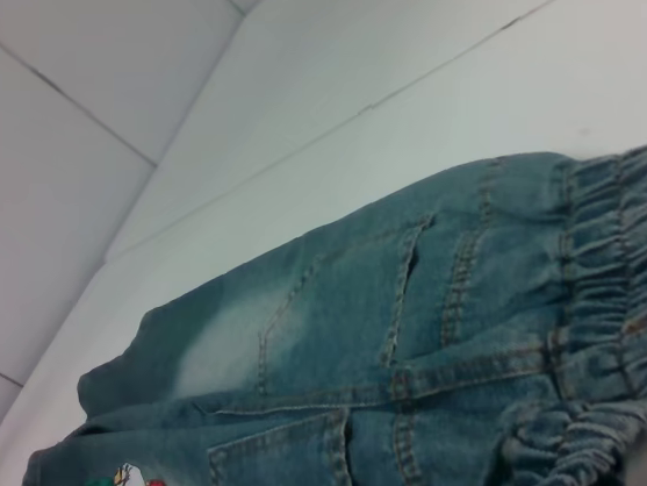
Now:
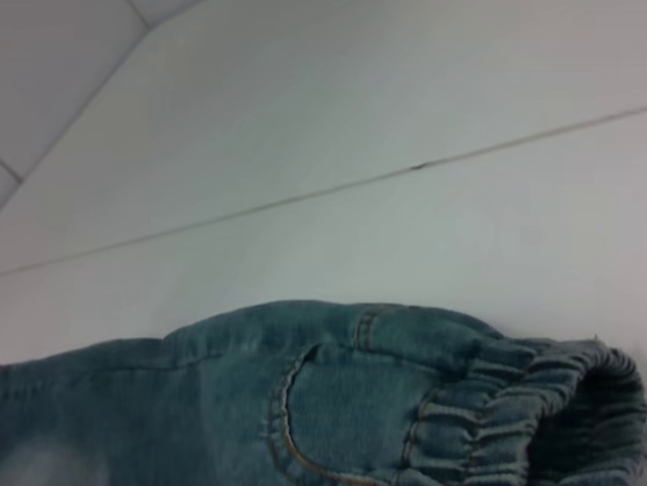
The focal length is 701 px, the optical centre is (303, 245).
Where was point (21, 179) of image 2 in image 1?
[156, 164]
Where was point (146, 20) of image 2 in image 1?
[241, 8]
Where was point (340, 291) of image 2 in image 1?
[449, 142]
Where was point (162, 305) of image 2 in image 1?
[295, 207]
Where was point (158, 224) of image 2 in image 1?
[281, 154]
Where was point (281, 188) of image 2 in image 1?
[384, 89]
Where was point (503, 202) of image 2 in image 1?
[587, 26]
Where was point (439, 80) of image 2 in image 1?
out of view
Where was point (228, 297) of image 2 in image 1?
[350, 181]
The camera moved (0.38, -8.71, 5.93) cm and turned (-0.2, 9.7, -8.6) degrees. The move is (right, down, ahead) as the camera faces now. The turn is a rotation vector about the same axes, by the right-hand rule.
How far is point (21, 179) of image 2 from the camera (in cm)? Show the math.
Same point in image 1: (156, 164)
Lens distortion: small
Without the rotation = (156, 164) rotated by (0.2, -9.7, 8.6) degrees = (42, 126)
Parallax in y = 126 - 179 = -53 px
Pixels from centre = 126 - 245 = -119 px
Depth = (focal length * move down - pixels from centre * move ahead) / parallax = (701 * (-8.71) - (-119) * 5.93) / (-53) = (-6105.71 - (-705.67)) / (-53) = -5400.04 / (-53) = 101.9 cm
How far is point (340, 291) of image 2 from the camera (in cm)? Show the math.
Same point in image 1: (449, 142)
Lens distortion: small
Without the rotation = (449, 142) rotated by (0.2, -9.7, 8.6) degrees = (342, 156)
Parallax in y = 156 - 291 = -135 px
Pixels from centre = 156 - 245 = -89 px
Depth = (focal length * move down - pixels from centre * move ahead) / parallax = (701 * (-8.71) - (-89) * 5.93) / (-135) = (-6105.71 - (-527.77)) / (-135) = -5577.94 / (-135) = 41.3 cm
